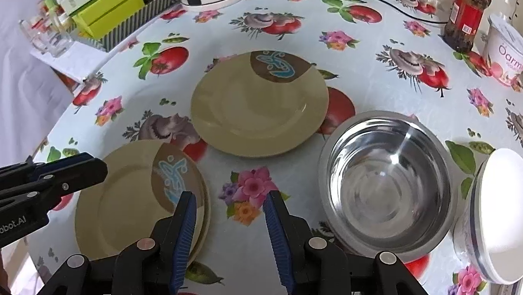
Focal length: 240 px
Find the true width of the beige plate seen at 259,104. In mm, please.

146 millimetres

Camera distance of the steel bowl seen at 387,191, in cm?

17.7 centimetres

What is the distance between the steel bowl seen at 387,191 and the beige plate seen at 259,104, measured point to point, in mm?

159 millimetres

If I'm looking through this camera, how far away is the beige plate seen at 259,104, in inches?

10.1 inches

